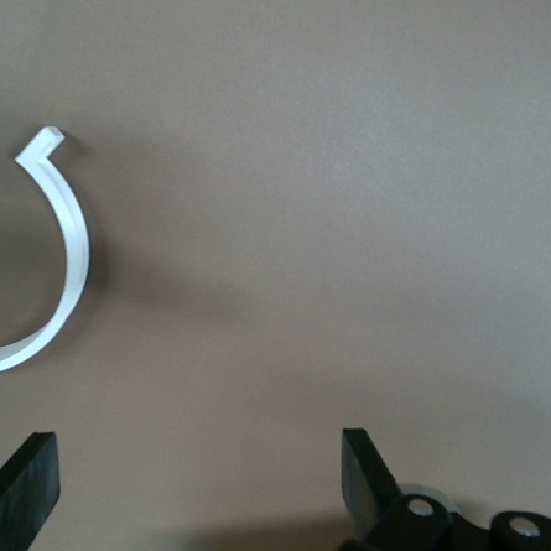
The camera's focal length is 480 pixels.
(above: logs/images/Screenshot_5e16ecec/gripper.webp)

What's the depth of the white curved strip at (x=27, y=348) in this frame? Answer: 30.3 centimeters
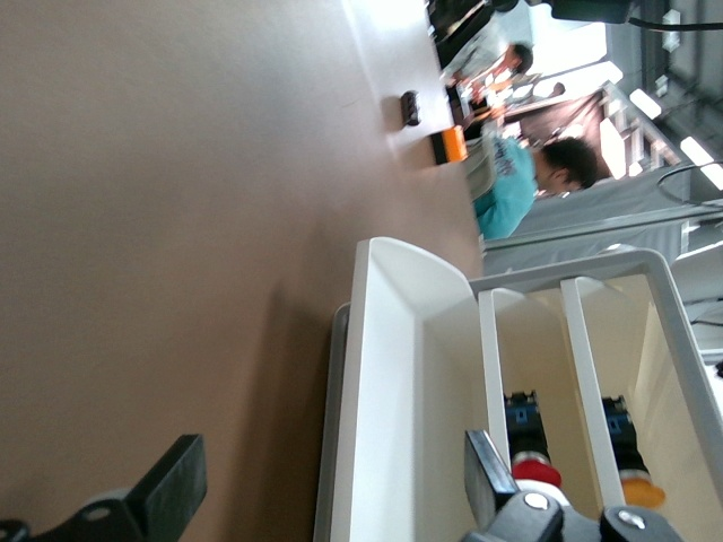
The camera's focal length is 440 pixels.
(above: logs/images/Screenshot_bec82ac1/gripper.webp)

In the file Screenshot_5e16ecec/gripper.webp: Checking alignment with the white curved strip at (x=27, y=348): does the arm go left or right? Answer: Left
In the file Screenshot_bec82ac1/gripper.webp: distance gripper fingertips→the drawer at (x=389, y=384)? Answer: 17.9 centimeters
